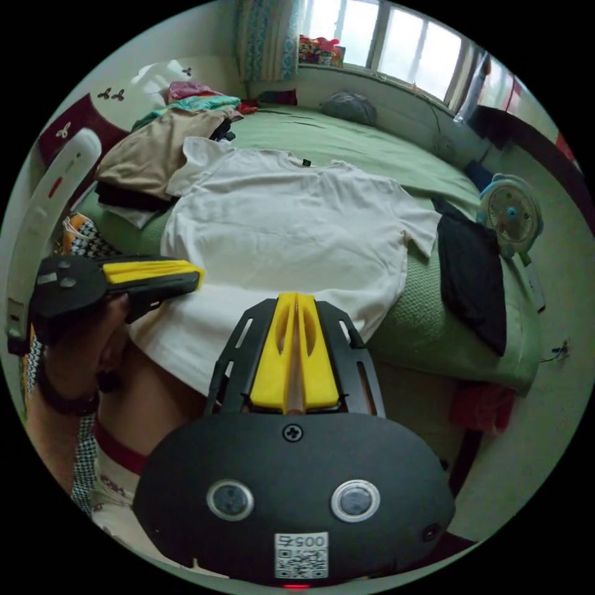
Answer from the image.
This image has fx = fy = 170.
The depth of the spot at pixel (379, 205) is 36 centimeters.
The z-distance from the camera to the spot at pixel (370, 181) is 38 centimeters.
In terms of distance to the camera, between the spot at pixel (294, 206) and the spot at pixel (324, 282) the larger belongs to the spot at pixel (294, 206).
The spot at pixel (177, 196) sits 33 centimeters from the camera.
The spot at pixel (179, 242) lies at roughly 30 centimeters from the camera.
